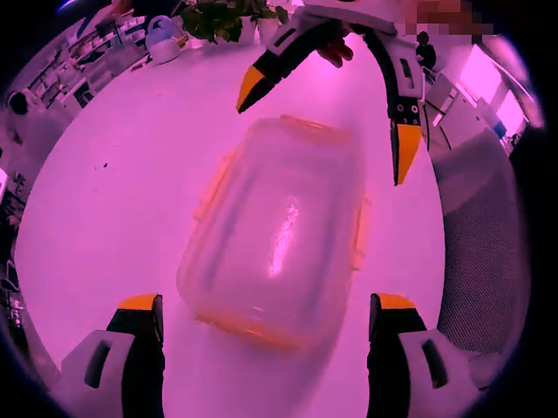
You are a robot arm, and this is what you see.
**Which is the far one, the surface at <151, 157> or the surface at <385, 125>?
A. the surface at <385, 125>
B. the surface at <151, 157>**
A

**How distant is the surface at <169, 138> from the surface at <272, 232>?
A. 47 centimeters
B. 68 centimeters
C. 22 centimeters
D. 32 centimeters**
C

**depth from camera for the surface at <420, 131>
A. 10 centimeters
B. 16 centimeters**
A

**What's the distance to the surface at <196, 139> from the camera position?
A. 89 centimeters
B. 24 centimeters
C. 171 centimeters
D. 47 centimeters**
B

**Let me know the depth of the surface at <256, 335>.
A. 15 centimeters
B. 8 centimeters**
A

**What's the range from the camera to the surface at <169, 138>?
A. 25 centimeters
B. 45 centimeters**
A

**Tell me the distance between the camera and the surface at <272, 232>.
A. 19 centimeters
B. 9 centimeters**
A

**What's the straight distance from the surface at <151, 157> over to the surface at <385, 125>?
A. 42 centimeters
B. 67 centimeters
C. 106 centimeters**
A

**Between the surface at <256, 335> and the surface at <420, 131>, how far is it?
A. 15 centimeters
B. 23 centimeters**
B

